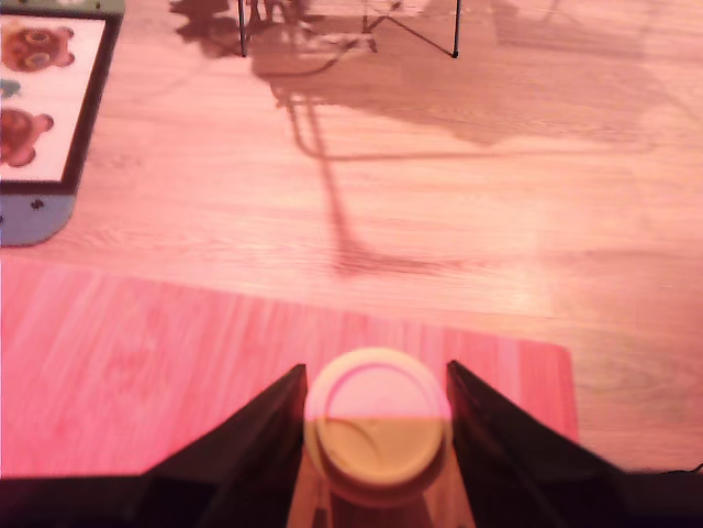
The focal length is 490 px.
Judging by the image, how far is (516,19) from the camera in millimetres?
1574

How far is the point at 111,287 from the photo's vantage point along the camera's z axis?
0.562 ft

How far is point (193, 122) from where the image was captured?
119.9 cm

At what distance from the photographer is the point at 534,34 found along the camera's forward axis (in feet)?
5.058

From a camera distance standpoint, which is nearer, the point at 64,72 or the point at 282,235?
the point at 282,235

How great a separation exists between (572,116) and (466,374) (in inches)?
56.79

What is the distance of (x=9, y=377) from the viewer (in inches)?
6.02

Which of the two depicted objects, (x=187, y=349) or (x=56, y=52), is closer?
(x=187, y=349)

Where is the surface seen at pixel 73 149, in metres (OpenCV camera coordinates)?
(-0.630, -0.266, 1.113)

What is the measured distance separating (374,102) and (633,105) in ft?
2.432

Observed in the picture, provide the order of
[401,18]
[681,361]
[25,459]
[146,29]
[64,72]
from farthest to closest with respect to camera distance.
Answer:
[401,18] > [146,29] > [64,72] > [681,361] > [25,459]

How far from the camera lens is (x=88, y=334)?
0.162 metres

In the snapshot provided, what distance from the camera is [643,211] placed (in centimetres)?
120.7

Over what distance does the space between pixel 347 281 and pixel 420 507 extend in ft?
2.891

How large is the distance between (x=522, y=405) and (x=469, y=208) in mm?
1038

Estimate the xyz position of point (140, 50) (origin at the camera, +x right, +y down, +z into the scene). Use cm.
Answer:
(-56.4, -57.2, 130.6)

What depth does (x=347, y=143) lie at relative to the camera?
122.7 centimetres

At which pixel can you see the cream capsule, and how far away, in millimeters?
(377, 424), 119 millimeters
